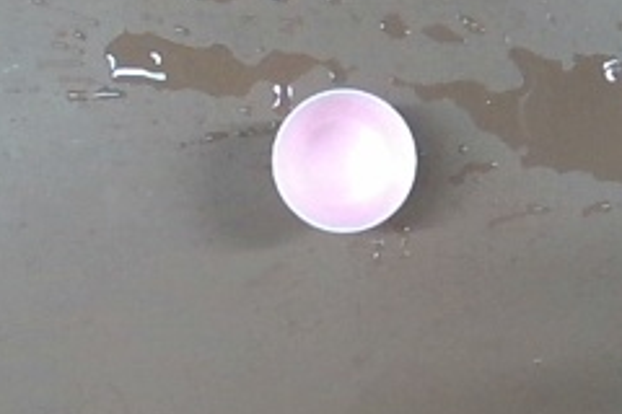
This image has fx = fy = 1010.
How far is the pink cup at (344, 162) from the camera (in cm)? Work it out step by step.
Actual size ≈ 7.9 cm
Endpoints: (344, 89), (344, 231)
Size in the image = 231 - 89 = 142 px
Distance from the camera = focal length * actual size / size in the image = 1010 * 7.9 / 142 = 56.2 cm
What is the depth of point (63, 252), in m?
0.63
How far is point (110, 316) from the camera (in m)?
0.64
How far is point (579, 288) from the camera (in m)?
0.63
